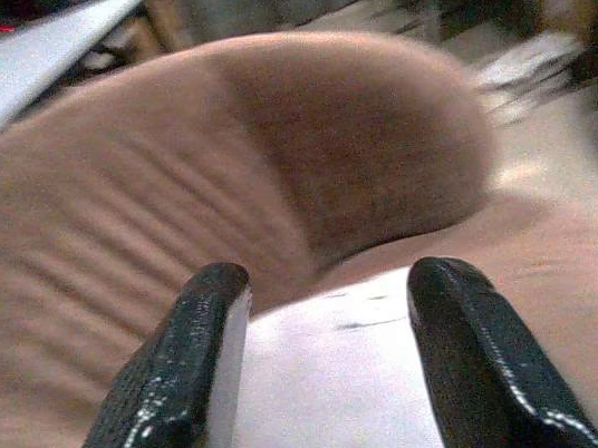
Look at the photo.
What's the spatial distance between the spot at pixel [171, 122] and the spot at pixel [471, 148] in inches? Somewhere around 14.7 inches.
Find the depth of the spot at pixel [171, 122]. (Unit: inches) About 21.1 inches.
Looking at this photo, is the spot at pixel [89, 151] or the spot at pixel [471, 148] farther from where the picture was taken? The spot at pixel [471, 148] is the more distant one.
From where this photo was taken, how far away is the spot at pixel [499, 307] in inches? About 2.9 inches from the camera.
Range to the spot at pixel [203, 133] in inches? Its depth is about 21.5 inches.
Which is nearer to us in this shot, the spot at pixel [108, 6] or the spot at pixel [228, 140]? The spot at pixel [228, 140].
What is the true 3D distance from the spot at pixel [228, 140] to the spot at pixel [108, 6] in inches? Best guess: 27.3 inches.
